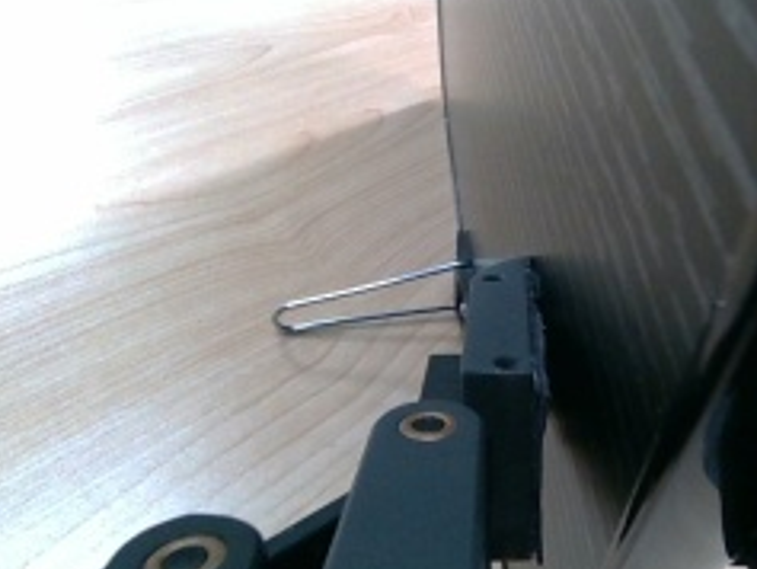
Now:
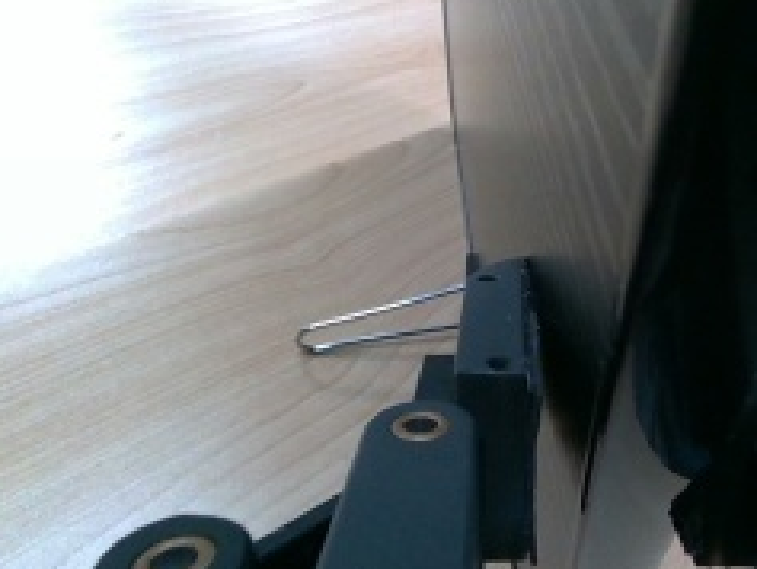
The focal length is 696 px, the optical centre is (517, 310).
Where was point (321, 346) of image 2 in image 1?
[299, 326]
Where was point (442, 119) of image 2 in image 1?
[419, 87]
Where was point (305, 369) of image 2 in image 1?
[283, 350]
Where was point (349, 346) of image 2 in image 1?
[330, 327]
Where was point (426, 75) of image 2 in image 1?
[400, 40]
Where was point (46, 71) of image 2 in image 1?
out of view
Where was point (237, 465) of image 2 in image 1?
[214, 455]
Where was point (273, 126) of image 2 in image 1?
[239, 92]
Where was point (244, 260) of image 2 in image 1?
[213, 235]
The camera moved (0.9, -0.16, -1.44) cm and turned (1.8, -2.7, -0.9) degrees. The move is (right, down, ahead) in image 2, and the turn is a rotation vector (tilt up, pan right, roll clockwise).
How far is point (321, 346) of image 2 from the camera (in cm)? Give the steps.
In image 1: (299, 326)
Lens distortion: small
Without the rotation = (299, 326) rotated by (-1.8, 2.7, 0.9) degrees = (334, 344)
Shift in x = 334 - 321 = 13 px
Pixels from centre = 334 - 517 = -183 px
Depth = (focal length * move right - pixels from centre * move ahead) / shift = (696 * 0.9 - (-183) * (-1.44)) / 13 = (626.4 - 263.52) / 13 = 362.88 / 13 = 27.9 cm
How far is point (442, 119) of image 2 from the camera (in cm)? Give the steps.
In image 1: (419, 87)
Lens distortion: small
Without the rotation = (419, 87) rotated by (-1.8, 2.7, 0.9) degrees = (456, 111)
Shift in x = 456 - 442 = 14 px
Pixels from centre = 456 - 517 = -61 px
Depth = (focal length * move right - pixels from centre * move ahead) / shift = (696 * 0.9 - (-61) * (-1.44)) / 14 = (626.4 - 87.84) / 14 = 538.56 / 14 = 38.5 cm
